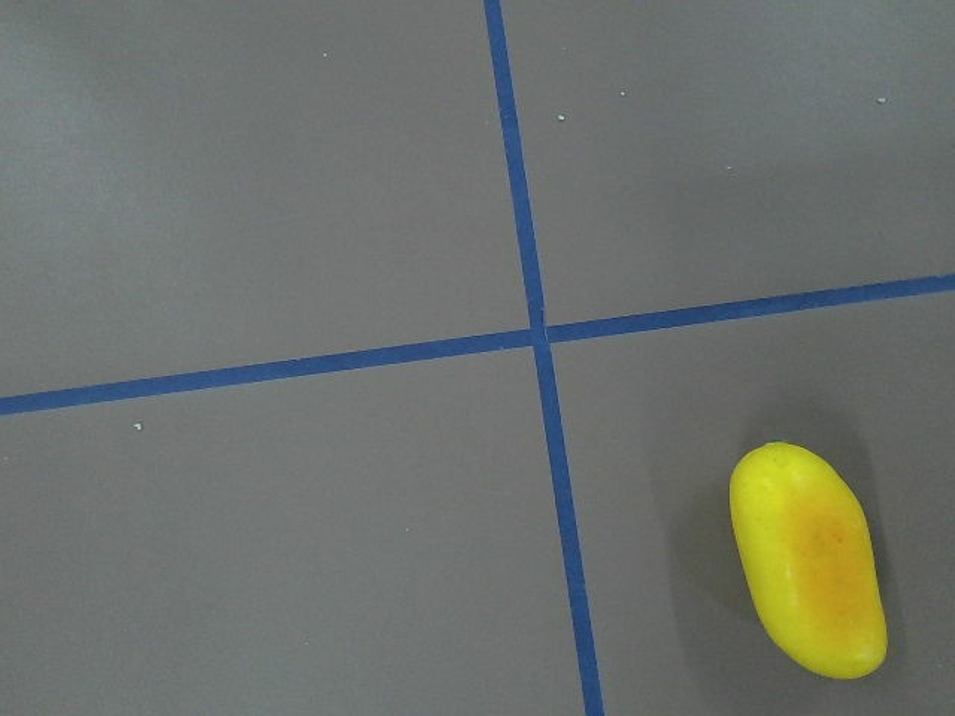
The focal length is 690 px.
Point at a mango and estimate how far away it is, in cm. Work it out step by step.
Pixel: (806, 557)
Edges: (779, 441), (838, 677)
Apparent span = √((838 - 779)² + (677 - 441)²) = 243 px
Physical span ≈ 11.5 cm
Depth = focal length × physical span / apparent span = 690 × 11.5 / 243 = 32.7 cm
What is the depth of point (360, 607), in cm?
37.7
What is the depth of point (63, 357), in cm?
39.1
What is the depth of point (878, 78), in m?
0.409
